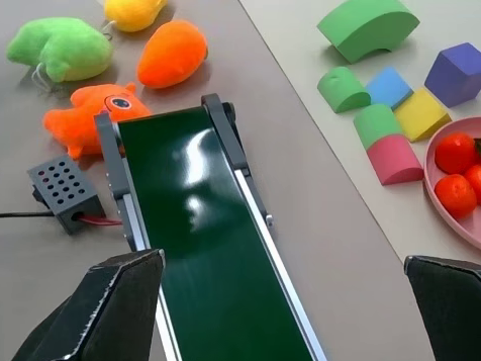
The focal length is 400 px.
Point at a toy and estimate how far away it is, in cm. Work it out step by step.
Position in the image: (176, 51)
Edges: (151, 37), (189, 75)
Size in the image = √((189 − 151)² + (75 − 37)²) = 54 px
True size ≈ 5.9 cm
Distance = focal length × true size ÷ size in the image = 400 × 5.9 ÷ 54 = 43.7 cm
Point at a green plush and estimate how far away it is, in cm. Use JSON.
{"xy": [73, 51], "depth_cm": 41.4}
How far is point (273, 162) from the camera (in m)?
0.414
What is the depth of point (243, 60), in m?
0.498
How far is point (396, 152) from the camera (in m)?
0.402
